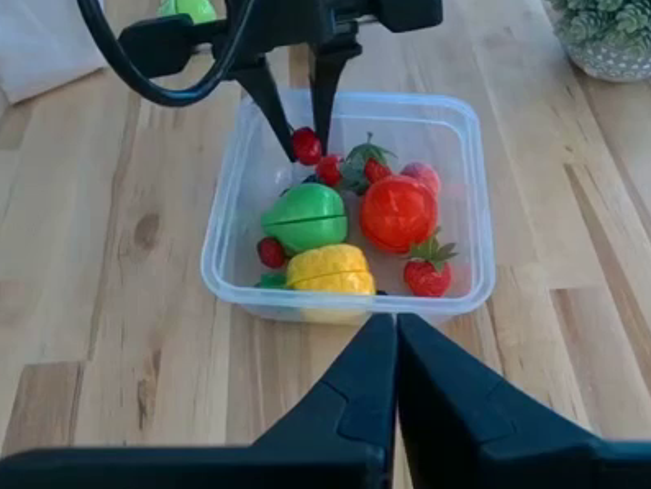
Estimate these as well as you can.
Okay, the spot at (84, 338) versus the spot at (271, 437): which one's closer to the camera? spot at (271, 437)
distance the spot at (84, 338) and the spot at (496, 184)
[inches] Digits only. 12.6
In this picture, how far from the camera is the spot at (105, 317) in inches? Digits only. 14.3
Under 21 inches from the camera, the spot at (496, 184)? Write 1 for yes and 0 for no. 1
